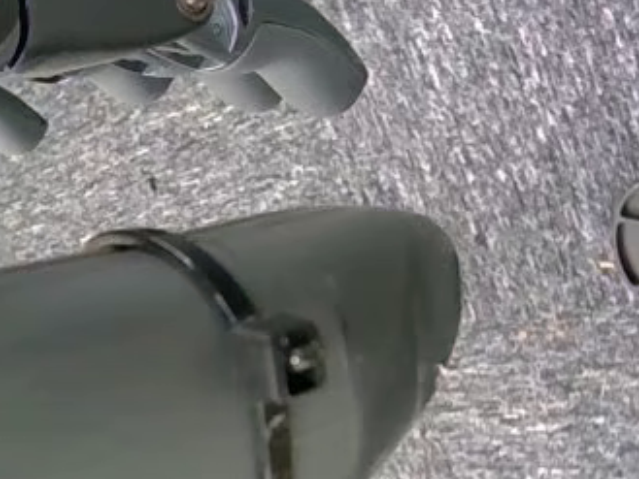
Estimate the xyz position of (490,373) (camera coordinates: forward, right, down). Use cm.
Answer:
(69.7, 13.1, 10.7)

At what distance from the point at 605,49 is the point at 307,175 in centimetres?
23.9

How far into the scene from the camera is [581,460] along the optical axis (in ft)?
2.254

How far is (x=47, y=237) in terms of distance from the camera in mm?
911

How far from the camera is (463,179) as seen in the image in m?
0.650

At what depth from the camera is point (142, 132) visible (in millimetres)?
787

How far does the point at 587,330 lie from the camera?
2.120 feet

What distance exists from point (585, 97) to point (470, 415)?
27.2cm

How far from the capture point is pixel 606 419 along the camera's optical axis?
66.4 centimetres

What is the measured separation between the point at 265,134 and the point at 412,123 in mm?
131

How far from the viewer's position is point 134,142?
0.798m

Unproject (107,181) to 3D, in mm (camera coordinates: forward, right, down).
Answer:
(835, -214, -60)

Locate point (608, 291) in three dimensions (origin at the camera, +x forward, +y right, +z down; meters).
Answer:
(0.629, 0.194, 0.038)

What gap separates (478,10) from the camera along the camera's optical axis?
0.603m

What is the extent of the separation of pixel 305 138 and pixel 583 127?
208mm

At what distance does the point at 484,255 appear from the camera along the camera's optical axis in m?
0.663
